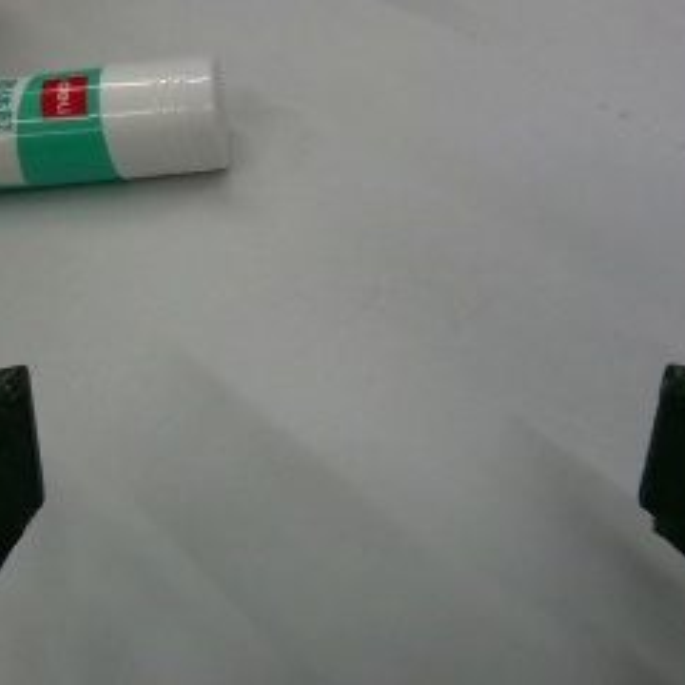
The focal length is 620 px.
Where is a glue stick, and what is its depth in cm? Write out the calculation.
Pixel: (112, 121)
Endpoints: (8, 79), (19, 187)
Size in pixels = √((19 - 8)² + (187 - 79)²) = 109 px
Real size ≈ 2.4 cm
Distance from the camera = focal length × real size / size in pixels = 620 × 2.4 / 109 = 13.7 cm
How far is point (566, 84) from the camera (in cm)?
15.8
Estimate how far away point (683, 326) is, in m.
0.124
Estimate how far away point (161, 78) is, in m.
0.135
